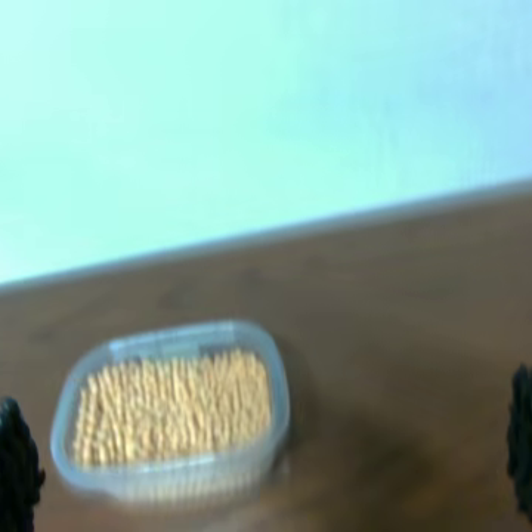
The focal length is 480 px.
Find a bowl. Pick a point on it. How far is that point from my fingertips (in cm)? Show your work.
Where the fingertips would meet: at (254, 439), depth ≈ 9.5 cm
Bowl: at (212, 473), depth ≈ 28.8 cm
Ahead = object depth − fingertip depth = 28.8 − 9.5 = 19.3 cm
Right of the fingertips ≈ -2.6 cm
Down from the fingertips ≈ 9.2 cm
Distance = √(ahead² + right² + down²) = √(19.3² + (-2.6)² + 9.2²) = 21.5 cm
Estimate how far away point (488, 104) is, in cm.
53.5
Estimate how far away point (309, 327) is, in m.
0.463
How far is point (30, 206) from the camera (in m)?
0.538
